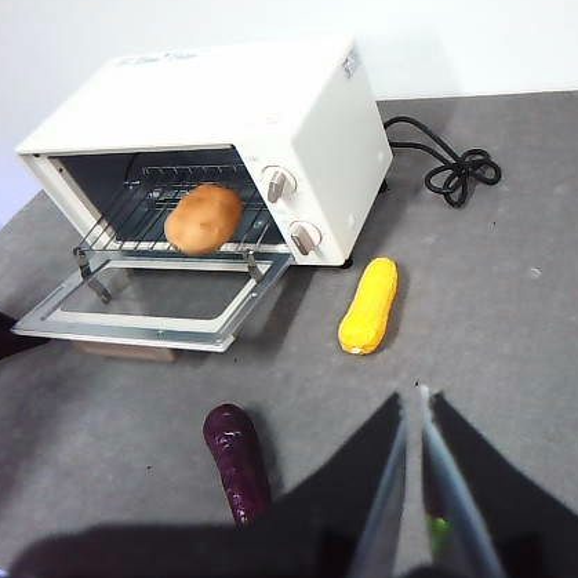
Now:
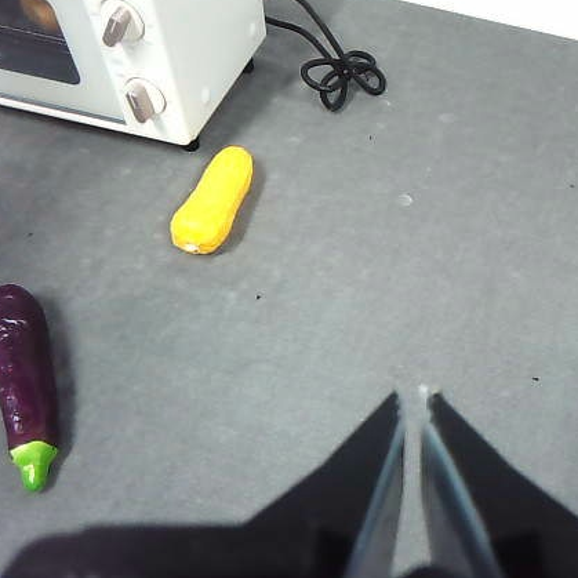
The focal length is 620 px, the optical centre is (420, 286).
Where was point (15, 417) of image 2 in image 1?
[241, 511]
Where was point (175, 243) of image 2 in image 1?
[344, 348]
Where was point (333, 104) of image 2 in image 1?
[456, 201]
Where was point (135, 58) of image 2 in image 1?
[293, 206]
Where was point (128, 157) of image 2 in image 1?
[300, 284]
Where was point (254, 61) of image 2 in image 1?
[387, 181]
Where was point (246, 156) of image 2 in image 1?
[390, 264]
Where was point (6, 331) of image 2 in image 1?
[227, 442]
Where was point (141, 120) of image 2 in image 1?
[305, 253]
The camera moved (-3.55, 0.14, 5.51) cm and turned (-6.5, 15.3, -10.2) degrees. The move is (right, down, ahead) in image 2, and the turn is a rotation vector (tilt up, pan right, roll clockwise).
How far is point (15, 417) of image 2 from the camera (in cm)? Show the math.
In image 1: (241, 511)
Lens distortion: small
Corrected for the turn = (241, 511) rotated by (6.5, -15.3, 10.2) degrees = (16, 404)
Disparity in y = 404 − 417 = -13 px
Pixels from centre = 404 − 286 = 118 px
Depth = (focal length × move down − pixels from centre × move ahead) / disparity = (620 × 0.14 − 118 × 5.51) / (-13) = (86.8 − 650.18) / (-13) = -563.38 / (-13) = 43.3 cm
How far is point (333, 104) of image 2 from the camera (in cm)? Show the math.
In image 1: (456, 201)
Lens distortion: small
Corrected for the turn = (456, 201) rotated by (6.5, -15.3, 10.2) degrees = (310, 119)
Disparity in x = 310 − 333 = -23 px
Pixels from centre = 310 − 420 = -110 px
Depth = (focal length × move right − pixels from centre × move ahead) / disparity = (620 × (-3.55) − (-110) × 5.51) / (-23) = (-2201 − (-606.1)) / (-23) = -1594.9 / (-23) = 69.3 cm
